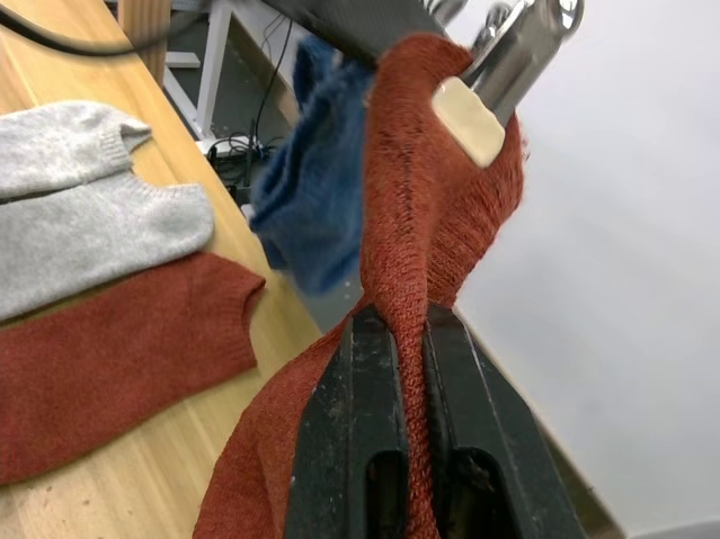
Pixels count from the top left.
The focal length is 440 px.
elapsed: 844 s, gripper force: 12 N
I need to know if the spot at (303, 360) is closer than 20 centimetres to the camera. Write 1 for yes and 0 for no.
1
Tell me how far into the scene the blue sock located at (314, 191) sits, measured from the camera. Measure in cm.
17.6 centimetres
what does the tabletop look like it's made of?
Light-coloured wood
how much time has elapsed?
844 s have elapsed.
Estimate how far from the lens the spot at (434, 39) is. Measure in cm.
10.3 centimetres
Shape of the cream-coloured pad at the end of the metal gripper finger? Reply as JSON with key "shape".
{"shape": "rounded rectangle"}
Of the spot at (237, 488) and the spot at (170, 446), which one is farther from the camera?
The spot at (170, 446)
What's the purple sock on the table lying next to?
There's no purple sock on the table; the one there is rust red, and it's lying next to a grey sock.
